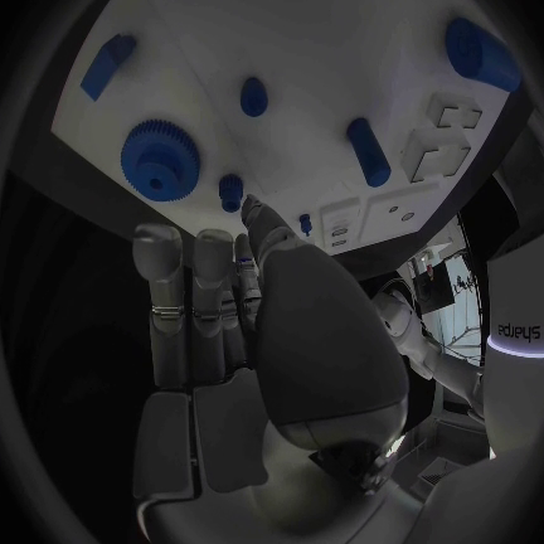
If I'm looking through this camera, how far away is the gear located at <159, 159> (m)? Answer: 0.089
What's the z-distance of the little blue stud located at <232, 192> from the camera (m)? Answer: 0.133
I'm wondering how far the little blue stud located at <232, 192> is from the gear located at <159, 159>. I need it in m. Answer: 0.062
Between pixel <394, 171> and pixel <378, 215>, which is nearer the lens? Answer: pixel <394, 171>
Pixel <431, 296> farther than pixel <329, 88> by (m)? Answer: 1.099
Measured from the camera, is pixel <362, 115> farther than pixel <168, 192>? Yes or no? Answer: no
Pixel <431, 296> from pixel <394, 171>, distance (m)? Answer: 1.744
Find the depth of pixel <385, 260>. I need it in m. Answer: 0.454
